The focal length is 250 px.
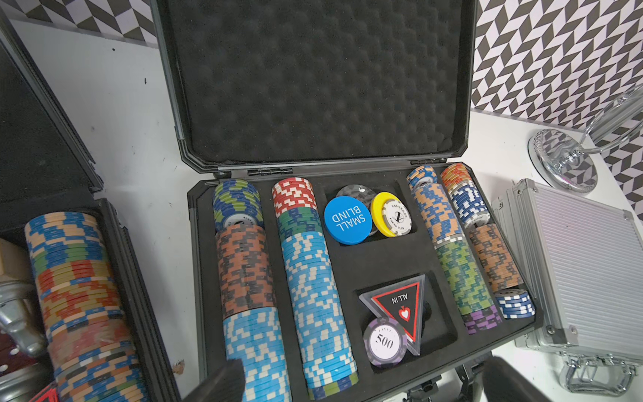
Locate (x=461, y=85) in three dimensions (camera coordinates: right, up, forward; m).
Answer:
(0.184, 0.141, 0.322)

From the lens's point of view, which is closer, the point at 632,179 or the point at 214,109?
the point at 214,109

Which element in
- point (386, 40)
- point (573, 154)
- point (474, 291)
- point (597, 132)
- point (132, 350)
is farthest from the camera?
point (597, 132)

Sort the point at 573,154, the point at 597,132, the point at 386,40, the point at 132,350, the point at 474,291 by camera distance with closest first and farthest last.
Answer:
the point at 132,350, the point at 474,291, the point at 386,40, the point at 573,154, the point at 597,132

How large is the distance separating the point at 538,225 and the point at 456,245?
0.484 feet

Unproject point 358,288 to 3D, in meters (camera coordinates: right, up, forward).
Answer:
(0.034, -0.075, 0.222)

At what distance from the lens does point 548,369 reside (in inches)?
10.93

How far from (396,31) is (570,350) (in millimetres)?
383

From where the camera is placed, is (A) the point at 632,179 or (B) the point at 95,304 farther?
(A) the point at 632,179

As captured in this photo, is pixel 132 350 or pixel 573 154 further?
pixel 573 154

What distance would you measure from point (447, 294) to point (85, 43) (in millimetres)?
514

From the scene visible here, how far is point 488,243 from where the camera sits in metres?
0.27

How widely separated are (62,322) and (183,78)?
0.19m

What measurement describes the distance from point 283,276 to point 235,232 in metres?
0.05

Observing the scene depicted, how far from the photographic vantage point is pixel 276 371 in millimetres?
170

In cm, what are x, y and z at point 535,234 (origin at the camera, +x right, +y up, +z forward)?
(27.6, -4.0, 29.9)

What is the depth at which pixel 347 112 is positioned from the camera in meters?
0.28

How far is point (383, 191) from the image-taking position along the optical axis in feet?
0.94

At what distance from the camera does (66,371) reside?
6.71 inches

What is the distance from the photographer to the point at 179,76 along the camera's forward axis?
224 mm

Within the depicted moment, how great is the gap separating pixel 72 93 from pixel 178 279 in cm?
24.3

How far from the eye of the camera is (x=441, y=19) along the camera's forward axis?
0.991 feet

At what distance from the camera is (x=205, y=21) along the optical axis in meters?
0.23
